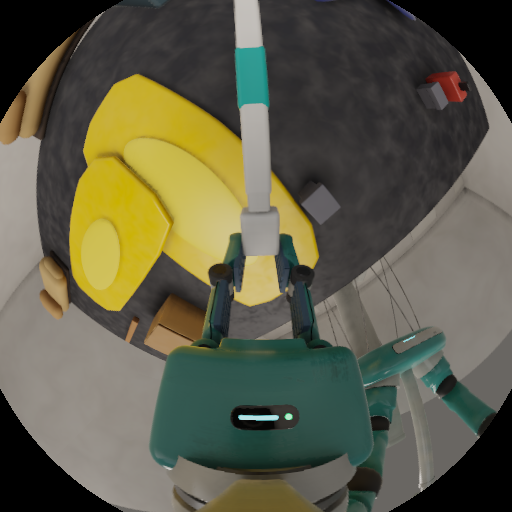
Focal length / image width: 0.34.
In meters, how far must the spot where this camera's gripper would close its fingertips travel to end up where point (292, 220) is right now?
0.143

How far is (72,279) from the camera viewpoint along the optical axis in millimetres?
388

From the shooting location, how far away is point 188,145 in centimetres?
19.2

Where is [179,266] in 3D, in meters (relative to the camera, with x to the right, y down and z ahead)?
(-0.157, 0.022, 0.333)

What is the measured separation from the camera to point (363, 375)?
371mm

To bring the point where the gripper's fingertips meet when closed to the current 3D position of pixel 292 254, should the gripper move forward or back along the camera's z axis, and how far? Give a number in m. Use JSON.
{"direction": "back", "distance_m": 0.019}

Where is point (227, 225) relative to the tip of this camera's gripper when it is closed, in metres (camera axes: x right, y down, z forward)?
(-0.047, -0.046, 0.122)

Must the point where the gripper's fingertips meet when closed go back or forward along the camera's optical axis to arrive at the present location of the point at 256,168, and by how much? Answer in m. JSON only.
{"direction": "back", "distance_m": 0.045}

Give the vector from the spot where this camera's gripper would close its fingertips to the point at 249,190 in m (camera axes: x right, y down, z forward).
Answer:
(-0.008, -0.039, -0.037)

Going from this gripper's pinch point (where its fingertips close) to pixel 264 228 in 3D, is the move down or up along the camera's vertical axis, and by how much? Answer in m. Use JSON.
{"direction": "up", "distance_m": 0.018}

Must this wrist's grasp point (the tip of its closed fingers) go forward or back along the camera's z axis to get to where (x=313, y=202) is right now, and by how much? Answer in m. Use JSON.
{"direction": "forward", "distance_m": 0.073}

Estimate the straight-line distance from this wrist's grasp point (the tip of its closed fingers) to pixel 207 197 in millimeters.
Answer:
147

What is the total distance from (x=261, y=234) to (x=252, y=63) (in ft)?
0.371

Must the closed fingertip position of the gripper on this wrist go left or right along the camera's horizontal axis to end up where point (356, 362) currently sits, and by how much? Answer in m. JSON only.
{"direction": "right", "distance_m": 0.032}

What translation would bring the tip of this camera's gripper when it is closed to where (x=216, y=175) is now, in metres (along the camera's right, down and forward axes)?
(-0.058, -0.110, 0.080)

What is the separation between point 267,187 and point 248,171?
0.015 meters

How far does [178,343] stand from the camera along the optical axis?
347 millimetres

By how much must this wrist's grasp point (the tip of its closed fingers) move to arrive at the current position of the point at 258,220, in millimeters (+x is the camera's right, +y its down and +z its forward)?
(-2, -22, -27)

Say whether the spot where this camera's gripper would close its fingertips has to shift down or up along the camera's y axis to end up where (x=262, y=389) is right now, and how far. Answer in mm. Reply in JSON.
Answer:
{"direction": "down", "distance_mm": 40}
